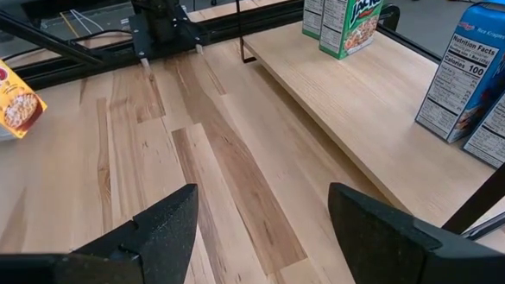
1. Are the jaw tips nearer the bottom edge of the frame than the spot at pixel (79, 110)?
Yes.
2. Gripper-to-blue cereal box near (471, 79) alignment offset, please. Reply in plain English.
18 cm right and 2 cm up to line up with the blue cereal box near (471, 79).
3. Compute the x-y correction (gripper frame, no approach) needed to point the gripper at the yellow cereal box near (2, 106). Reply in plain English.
The alignment correction needed for the yellow cereal box near (2, 106) in the gripper's frame is 34 cm left and 3 cm down.
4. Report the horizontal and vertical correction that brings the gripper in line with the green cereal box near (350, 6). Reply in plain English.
You'd go 13 cm right and 10 cm up.
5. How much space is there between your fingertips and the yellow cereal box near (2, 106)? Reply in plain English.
I estimate 44 cm.
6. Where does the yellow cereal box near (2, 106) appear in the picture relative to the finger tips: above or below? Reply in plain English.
In the picture, the yellow cereal box near (2, 106) is above the finger tips.
